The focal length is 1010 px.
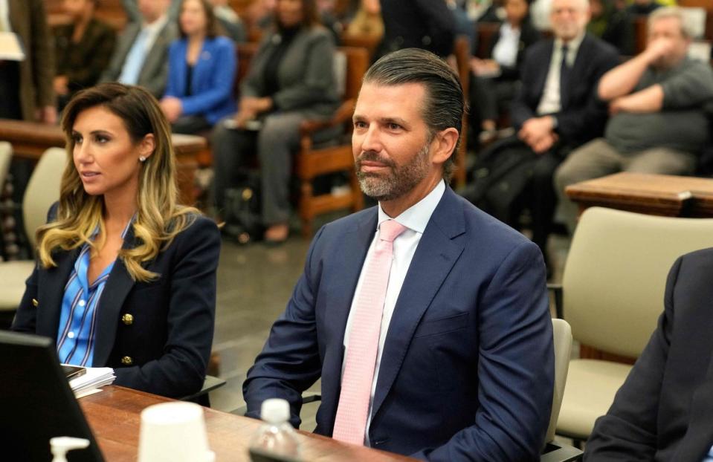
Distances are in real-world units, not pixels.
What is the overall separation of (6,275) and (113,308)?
1.58 meters

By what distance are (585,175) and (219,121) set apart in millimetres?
2628

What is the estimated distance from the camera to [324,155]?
657 centimetres

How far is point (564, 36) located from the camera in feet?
17.9

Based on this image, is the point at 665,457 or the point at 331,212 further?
the point at 331,212

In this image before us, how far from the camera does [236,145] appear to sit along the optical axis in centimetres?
658

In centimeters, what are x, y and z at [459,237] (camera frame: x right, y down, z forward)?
(21, 1, 208)

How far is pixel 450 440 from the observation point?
1.95 meters

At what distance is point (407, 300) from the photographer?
2.05 metres

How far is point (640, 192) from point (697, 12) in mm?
4227

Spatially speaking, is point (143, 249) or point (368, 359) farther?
point (143, 249)

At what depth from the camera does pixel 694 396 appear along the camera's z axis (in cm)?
182

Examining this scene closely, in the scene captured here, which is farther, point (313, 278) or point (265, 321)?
point (265, 321)

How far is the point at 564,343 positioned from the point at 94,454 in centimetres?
104

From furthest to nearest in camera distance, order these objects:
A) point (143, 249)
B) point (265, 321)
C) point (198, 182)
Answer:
1. point (198, 182)
2. point (265, 321)
3. point (143, 249)

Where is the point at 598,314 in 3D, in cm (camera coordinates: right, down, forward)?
(73, 25, 303)

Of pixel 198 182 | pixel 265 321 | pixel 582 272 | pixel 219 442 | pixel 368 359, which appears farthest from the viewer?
pixel 198 182

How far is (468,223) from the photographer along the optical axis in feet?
6.90

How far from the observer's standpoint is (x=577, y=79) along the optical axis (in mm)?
5465

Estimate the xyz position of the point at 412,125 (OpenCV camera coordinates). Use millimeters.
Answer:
(116, -218, 2100)

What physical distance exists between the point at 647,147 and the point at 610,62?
539 millimetres

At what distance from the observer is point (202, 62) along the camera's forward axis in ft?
22.3

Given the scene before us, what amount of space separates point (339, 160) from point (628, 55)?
2203mm
